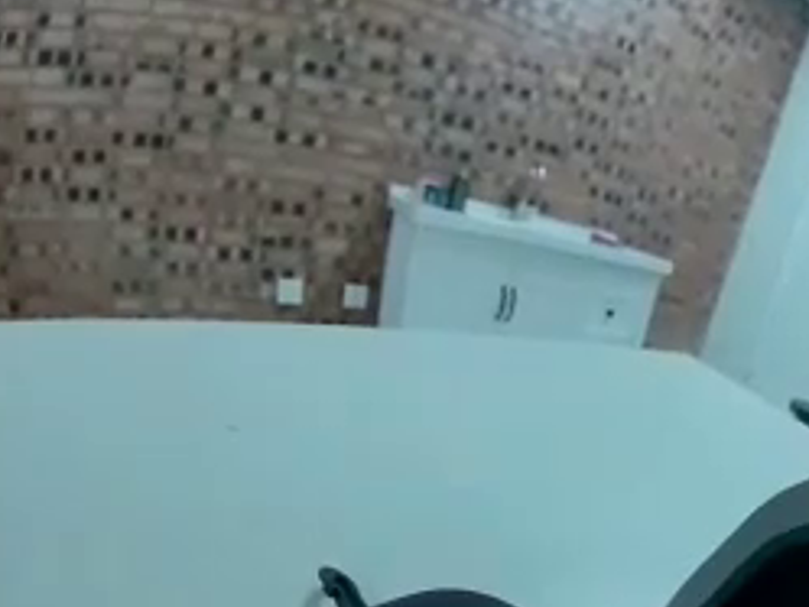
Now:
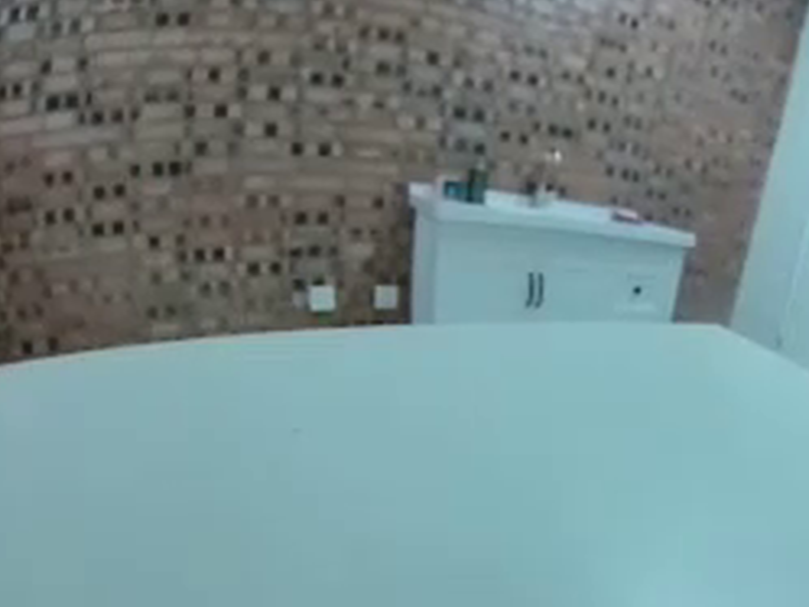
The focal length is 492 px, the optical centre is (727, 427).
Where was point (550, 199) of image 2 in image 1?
[531, 214]
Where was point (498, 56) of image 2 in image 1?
[493, 66]
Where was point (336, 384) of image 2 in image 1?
[288, 380]
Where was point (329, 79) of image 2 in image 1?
[322, 69]
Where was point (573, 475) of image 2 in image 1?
[529, 498]
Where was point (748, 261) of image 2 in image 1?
[723, 294]
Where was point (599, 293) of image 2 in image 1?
[571, 312]
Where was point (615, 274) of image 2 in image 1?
[590, 295]
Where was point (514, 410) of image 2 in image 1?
[473, 424]
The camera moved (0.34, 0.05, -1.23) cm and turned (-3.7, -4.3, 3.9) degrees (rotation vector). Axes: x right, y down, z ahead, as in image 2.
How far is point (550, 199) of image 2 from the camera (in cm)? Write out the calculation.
Same point in image 1: (531, 214)
Lens distortion: too large to triangulate
Depth: about 178.0 cm
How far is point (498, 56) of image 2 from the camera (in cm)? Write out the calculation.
Same point in image 1: (493, 66)
Lens distortion: too large to triangulate
Depth: about 143.8 cm
